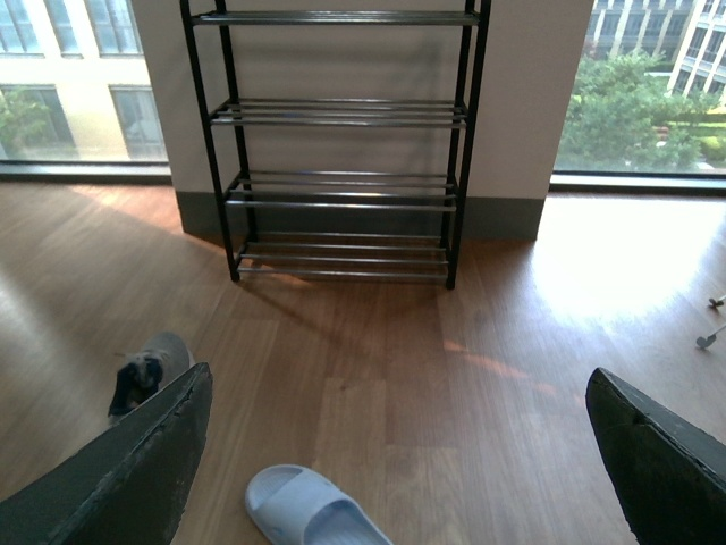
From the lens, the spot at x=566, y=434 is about 692mm away.
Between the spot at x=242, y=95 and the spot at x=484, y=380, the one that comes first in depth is the spot at x=484, y=380.
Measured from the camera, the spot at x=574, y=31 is 901mm away.
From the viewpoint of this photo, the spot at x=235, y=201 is 1036mm away.
